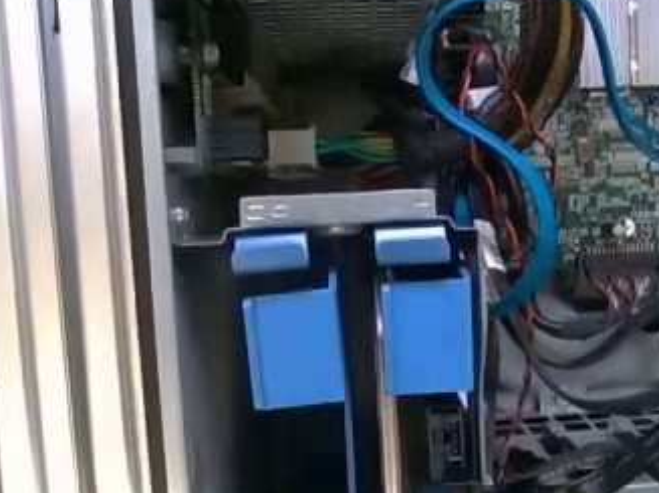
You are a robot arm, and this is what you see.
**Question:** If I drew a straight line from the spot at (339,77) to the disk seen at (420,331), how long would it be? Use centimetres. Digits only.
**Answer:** 15.4

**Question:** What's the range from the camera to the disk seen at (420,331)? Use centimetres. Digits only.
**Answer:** 18.1

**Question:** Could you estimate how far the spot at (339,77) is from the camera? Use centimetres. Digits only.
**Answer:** 30.9

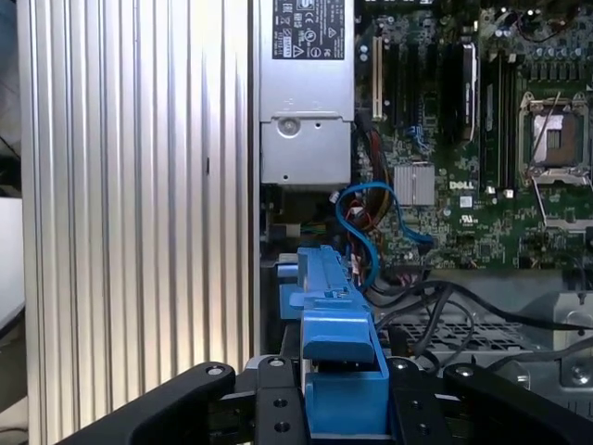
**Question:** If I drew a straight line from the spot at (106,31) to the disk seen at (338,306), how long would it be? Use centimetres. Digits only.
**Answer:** 45.2

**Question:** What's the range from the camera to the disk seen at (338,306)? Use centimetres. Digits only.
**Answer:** 12.7

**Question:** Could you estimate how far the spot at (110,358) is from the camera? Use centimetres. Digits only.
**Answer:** 43.0

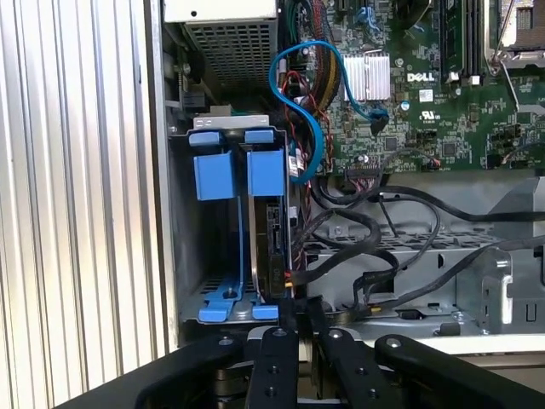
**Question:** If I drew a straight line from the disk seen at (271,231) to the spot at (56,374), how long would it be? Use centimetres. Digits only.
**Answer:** 32.5

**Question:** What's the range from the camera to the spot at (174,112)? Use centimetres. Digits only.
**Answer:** 20.1

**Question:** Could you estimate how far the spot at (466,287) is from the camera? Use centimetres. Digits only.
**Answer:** 24.5

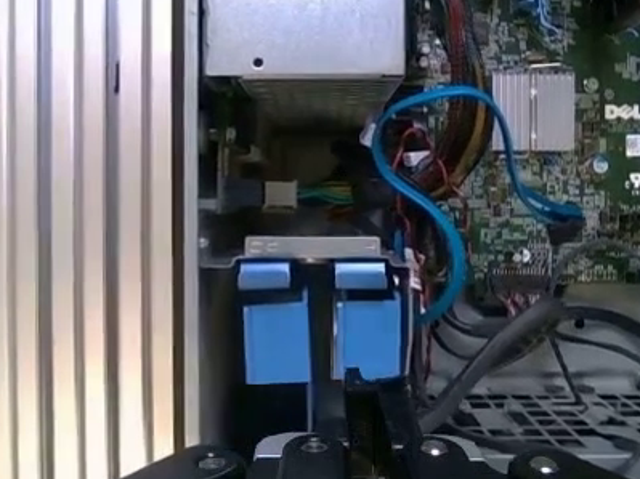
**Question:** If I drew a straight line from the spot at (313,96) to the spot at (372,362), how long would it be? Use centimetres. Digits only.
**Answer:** 9.6

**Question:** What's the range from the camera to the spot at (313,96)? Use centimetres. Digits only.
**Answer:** 22.9

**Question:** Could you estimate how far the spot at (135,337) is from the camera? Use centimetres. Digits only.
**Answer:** 36.3

